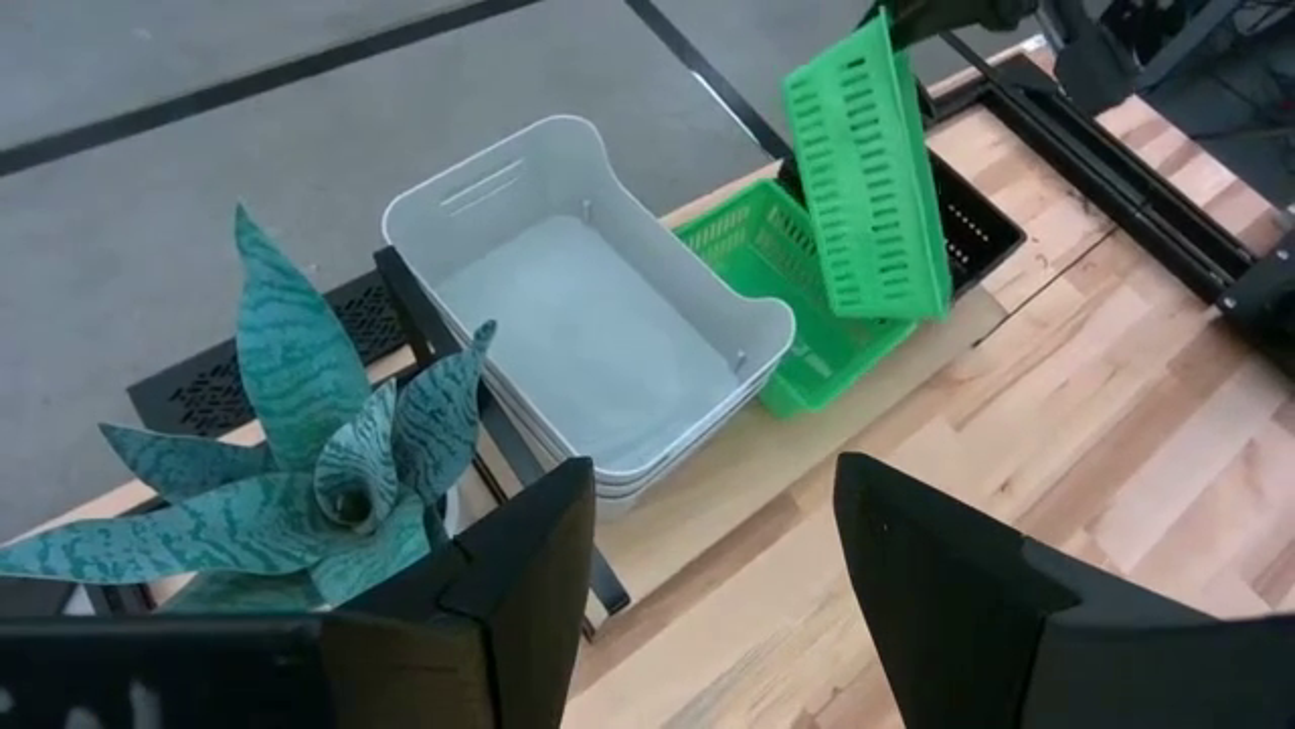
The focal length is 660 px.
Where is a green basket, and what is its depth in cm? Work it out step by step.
Position in the image: (852, 92)
Endpoints: (841, 44), (894, 316)
Span in the image = sqrt((894 - 841)^2 + (316 - 44)^2) = 277 px
Actual span ≈ 15.1 cm
Distance from the camera = focal length * actual span / span in the image = 660 * 15.1 / 277 = 36.0 cm
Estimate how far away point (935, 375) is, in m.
0.553
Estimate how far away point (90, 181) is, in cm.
147.4
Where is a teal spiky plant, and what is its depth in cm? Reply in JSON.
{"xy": [290, 523], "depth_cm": 29.5}
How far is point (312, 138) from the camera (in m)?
1.625
